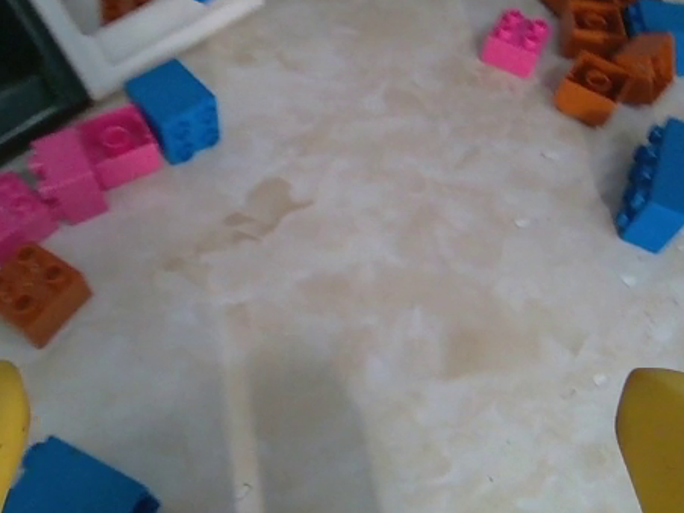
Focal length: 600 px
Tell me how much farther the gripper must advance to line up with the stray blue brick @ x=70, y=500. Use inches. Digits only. 2.1
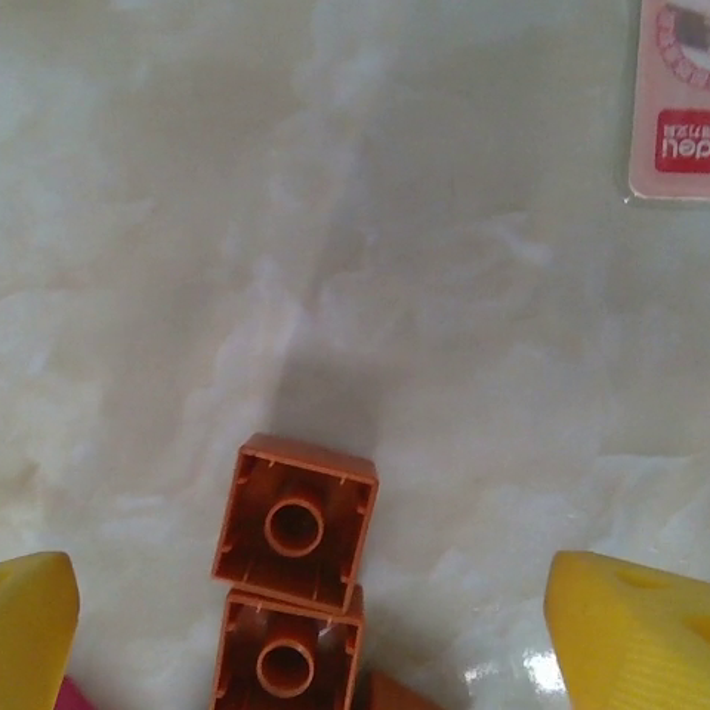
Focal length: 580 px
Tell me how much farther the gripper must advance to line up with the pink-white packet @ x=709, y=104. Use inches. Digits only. 3.3
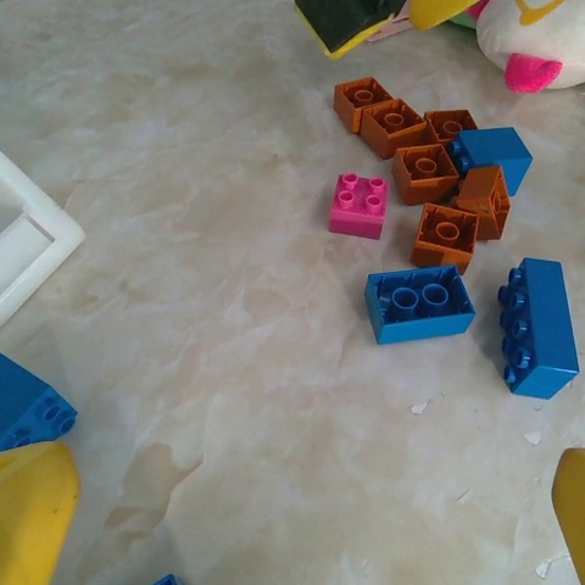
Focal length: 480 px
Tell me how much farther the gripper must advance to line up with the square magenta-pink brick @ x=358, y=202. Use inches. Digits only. 8.3
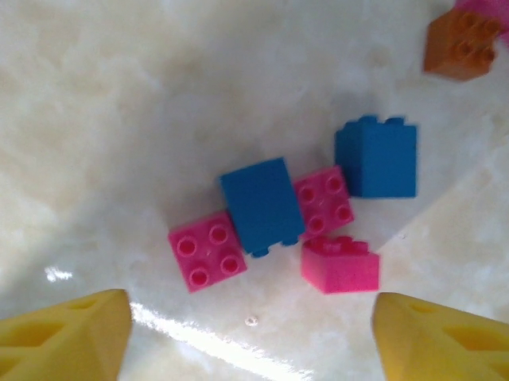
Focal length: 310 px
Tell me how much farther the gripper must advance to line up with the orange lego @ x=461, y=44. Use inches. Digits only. 4.9
